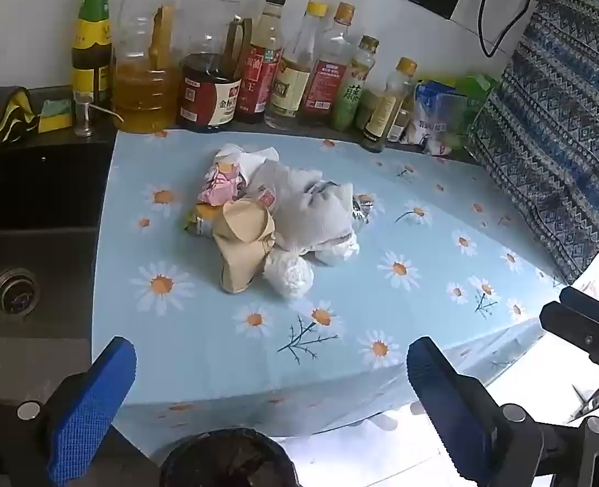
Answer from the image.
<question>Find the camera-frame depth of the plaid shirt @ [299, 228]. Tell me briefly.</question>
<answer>I don't see a plaid shirt.</answer>
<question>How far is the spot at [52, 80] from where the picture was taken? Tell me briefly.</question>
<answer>The depth is 44.5 centimetres.</answer>
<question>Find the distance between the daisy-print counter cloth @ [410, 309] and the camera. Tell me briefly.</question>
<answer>It's about 41.3 centimetres away.</answer>
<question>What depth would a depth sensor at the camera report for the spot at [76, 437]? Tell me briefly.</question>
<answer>The camera is 6.1 centimetres from the spot at [76, 437].</answer>
